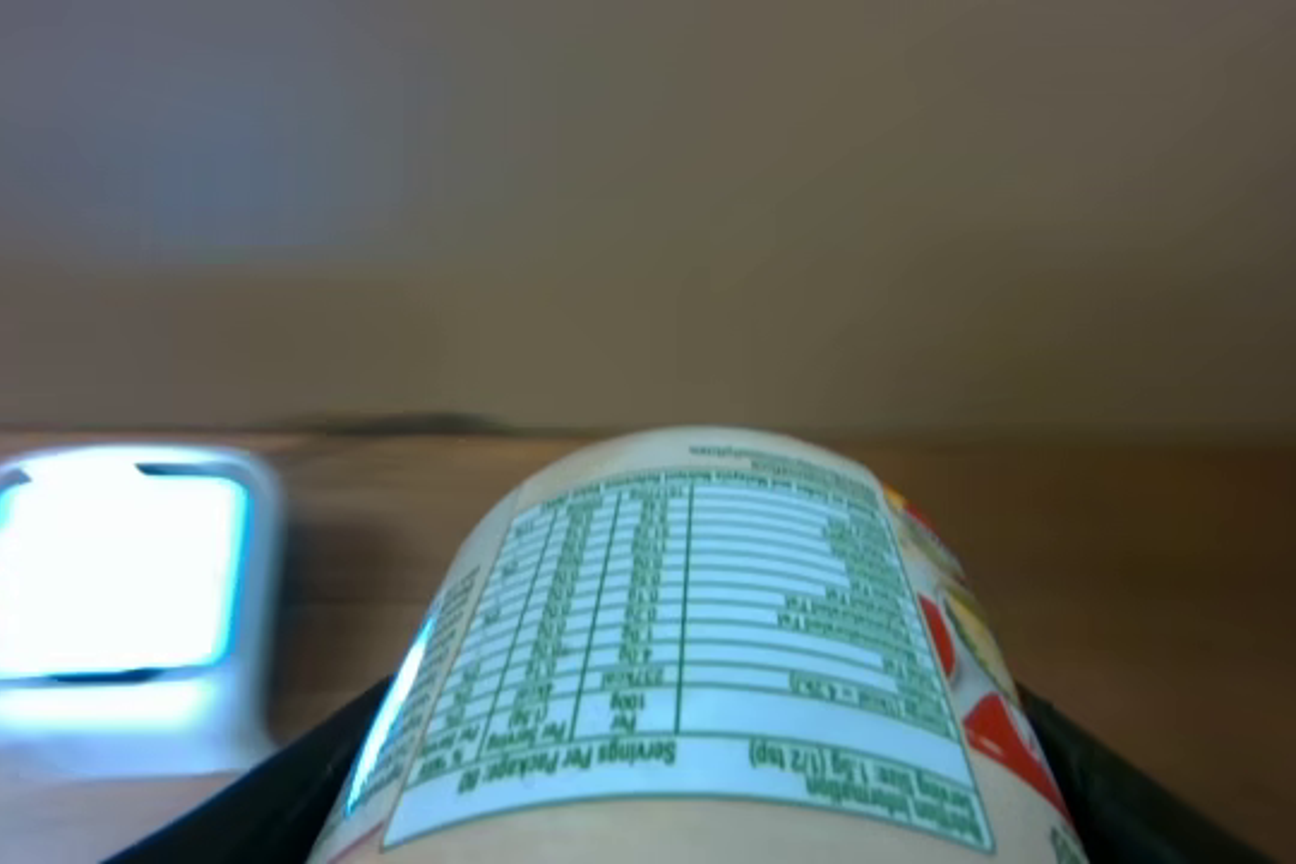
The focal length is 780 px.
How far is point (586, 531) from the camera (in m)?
0.08
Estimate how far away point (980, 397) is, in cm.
42.4
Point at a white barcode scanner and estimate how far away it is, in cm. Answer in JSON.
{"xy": [116, 536], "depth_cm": 30.4}
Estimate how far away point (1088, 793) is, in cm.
6.7
